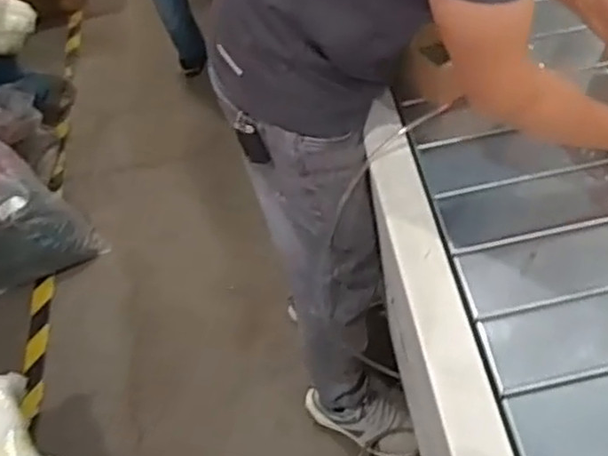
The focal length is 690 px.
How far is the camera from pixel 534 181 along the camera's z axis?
0.93 m

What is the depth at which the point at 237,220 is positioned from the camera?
2128 mm

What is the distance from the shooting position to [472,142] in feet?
3.33

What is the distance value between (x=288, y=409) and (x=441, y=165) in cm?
79.6

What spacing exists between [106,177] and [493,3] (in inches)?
61.32

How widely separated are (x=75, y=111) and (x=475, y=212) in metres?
1.93

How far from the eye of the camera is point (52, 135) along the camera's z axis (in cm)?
238.8

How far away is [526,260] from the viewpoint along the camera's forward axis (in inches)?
33.52

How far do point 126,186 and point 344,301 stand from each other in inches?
43.09

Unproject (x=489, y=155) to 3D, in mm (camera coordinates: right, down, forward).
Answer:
(270, -106, 983)

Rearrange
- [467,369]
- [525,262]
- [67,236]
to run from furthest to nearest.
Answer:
[67,236]
[525,262]
[467,369]

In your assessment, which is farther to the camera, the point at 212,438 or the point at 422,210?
the point at 212,438

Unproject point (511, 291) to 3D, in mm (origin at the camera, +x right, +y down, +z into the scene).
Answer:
(254, 77, 823)

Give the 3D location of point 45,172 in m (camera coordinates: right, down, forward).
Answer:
(-0.811, -0.177, 2.326)

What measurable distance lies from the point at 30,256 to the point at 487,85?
145.3cm

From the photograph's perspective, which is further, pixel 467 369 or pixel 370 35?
pixel 370 35

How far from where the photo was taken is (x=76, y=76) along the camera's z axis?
8.477 feet

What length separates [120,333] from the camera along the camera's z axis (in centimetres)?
211.2

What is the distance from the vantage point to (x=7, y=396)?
4.428 ft

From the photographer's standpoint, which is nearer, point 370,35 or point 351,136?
point 370,35

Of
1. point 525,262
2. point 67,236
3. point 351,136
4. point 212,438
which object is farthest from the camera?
point 67,236

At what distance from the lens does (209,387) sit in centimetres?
160.7

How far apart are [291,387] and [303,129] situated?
78.8cm
